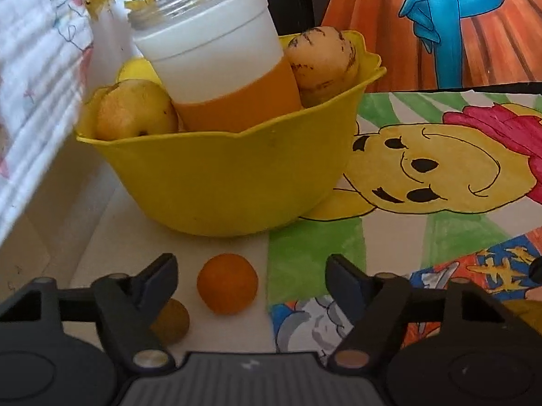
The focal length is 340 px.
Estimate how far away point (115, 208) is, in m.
0.272
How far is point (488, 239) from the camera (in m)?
0.169
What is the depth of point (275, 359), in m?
0.058
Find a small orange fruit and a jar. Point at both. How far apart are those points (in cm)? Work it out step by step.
Small orange fruit: at (226, 280), depth ≈ 17.5 cm
Jar: at (208, 37), depth ≈ 16.7 cm
Offset in the image plane ≈ 12.8 cm
Depth offset = 17.5 - 16.7 = 0.8 cm
Total distance = √(offset in the image plane² + depth offset²) = √(12.8² + 0.8²) = 12.8 cm
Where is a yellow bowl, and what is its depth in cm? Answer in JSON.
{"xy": [252, 180], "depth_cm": 17.5}
